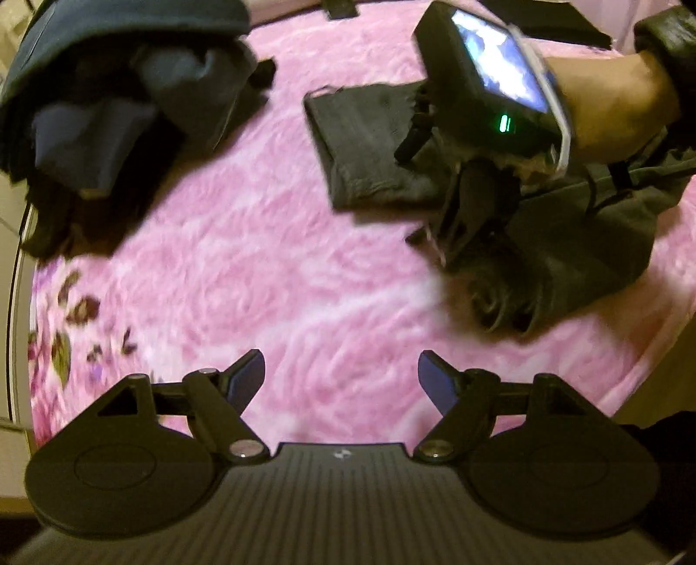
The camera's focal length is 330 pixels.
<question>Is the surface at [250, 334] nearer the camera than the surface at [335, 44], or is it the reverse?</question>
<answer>the surface at [250, 334]</answer>
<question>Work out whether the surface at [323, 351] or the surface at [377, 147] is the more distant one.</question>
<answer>the surface at [377, 147]</answer>
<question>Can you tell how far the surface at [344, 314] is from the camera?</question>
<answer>266 millimeters</answer>
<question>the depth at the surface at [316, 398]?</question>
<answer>235 millimeters</answer>
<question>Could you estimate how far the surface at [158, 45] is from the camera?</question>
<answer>239 millimeters</answer>
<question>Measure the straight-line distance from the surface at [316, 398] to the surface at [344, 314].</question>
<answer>73 millimeters</answer>
